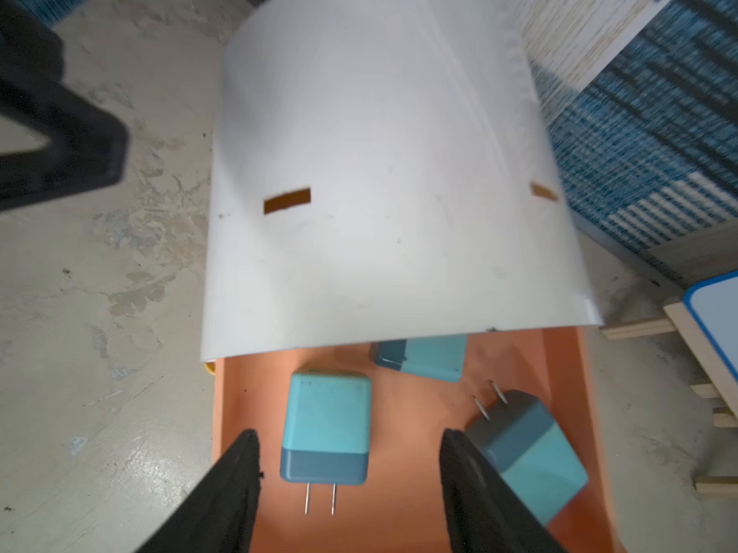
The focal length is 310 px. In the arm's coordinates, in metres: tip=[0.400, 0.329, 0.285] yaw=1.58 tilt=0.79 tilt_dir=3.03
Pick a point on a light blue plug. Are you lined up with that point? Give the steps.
Light blue plug: at (327, 416)
Going straight down, the gripper lands at: (340, 427)
Gap right in the picture ≈ -0.006 m
Gap up in the picture ≈ 0.004 m
Picture right, in the arm's axes = (cos(yaw), sin(yaw)) = (cos(1.58), sin(1.58)) = (-0.009, 1.000)
Picture up, in the arm's axes = (-sin(yaw), cos(yaw)) = (-1.000, -0.009)
Move = gap right * picture right + gap up * picture up = -0.006 * (-0.009, 1.000) + 0.004 * (-1.000, -0.009) = (-0.004, -0.006) m
Target = tip + move = (0.400, 0.329) + (-0.004, -0.006) = (0.396, 0.323) m
Distance to move = sqrt((-0.004)^2 + (-0.006)^2) = 0.007 m
Lined up (within 0.02 m)? 0.007 < 0.02, so yes
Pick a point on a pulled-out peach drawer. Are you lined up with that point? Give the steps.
Pulled-out peach drawer: at (413, 421)
Going straight down, the gripper lands at: (340, 427)
Gap right in the picture ≈ 0.044 m
Gap up in the picture ≈ 0.000 m
Picture right, in the arm's axes = (cos(yaw), sin(yaw)) = (cos(1.58), sin(1.58)) = (-0.009, 1.000)
Picture up, in the arm's axes = (-sin(yaw), cos(yaw)) = (-1.000, -0.009)
Move = gap right * picture right + gap up * picture up = 0.044 * (-0.009, 1.000) + 0.000 * (-1.000, -0.009) = (0.000, 0.044) m
Target = tip + move = (0.400, 0.329) + (0.000, 0.044) = (0.400, 0.373) m
Distance to move = sqrt(0.000^2 + 0.044^2) = 0.044 m
Lined up (within 0.02 m)? 0.044 >= 0.02, so no
